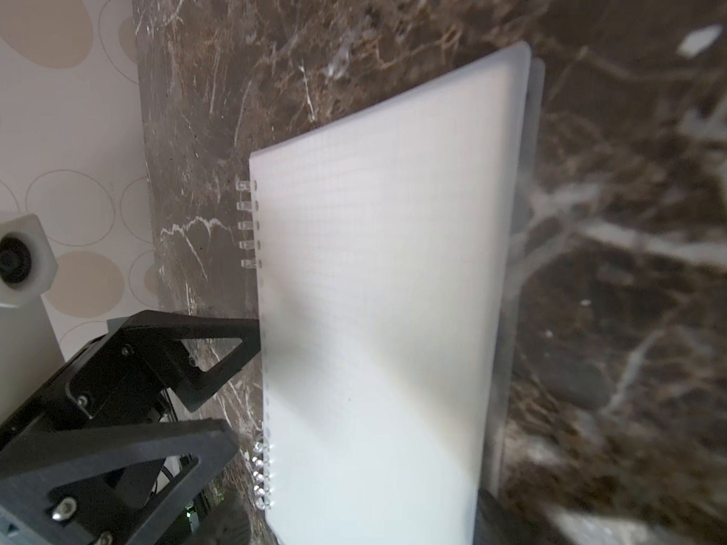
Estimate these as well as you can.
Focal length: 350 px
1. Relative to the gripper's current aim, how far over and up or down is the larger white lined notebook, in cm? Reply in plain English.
Move 0.8 cm to the right and 6.7 cm up to align with the larger white lined notebook.
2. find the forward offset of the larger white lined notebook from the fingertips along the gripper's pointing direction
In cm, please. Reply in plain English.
Approximately 5.8 cm.
